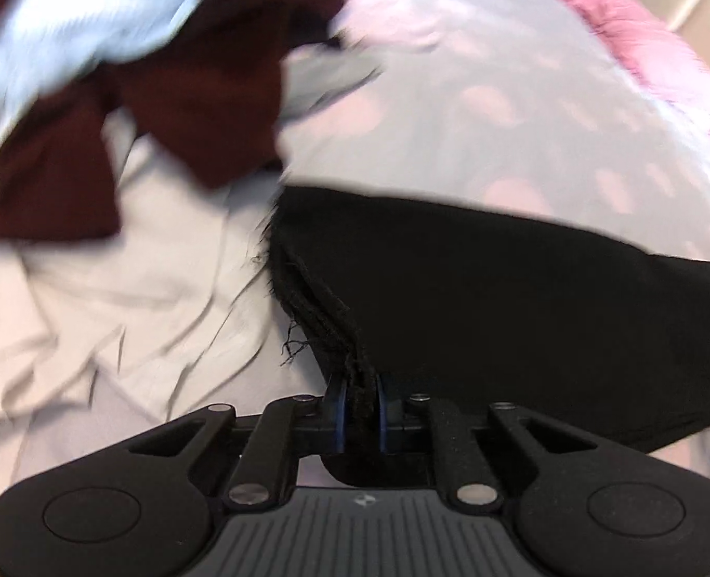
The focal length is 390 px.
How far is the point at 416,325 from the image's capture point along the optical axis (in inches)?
7.90

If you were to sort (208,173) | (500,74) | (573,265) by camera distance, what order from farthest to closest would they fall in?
(500,74) > (573,265) > (208,173)

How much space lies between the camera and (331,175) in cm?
25.8

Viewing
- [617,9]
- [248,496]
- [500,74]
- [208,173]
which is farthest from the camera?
[617,9]

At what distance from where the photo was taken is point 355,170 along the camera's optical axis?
26.5cm

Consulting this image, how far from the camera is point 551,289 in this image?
0.23 meters

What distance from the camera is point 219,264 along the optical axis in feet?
0.67

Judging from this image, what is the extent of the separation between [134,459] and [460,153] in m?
0.31

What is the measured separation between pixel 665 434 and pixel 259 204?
0.34 metres

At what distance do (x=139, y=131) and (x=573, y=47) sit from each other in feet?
2.66

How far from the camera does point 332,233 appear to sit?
21.1 cm

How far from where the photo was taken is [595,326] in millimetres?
230

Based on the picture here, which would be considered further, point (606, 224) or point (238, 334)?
point (606, 224)

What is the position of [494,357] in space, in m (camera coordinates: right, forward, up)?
(0.077, 0.204, -0.039)

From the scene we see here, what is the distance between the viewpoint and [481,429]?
87 mm

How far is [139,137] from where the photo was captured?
17.9 cm

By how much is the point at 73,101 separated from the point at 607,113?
2.149 feet

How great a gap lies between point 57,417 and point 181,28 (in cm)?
21.7

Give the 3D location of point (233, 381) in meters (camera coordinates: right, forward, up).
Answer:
(-0.061, 0.184, -0.047)

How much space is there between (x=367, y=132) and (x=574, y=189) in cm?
21.4

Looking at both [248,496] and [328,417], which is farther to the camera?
[328,417]

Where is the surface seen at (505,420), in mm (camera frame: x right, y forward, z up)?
(35, 83, -31)

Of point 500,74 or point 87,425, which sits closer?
point 87,425
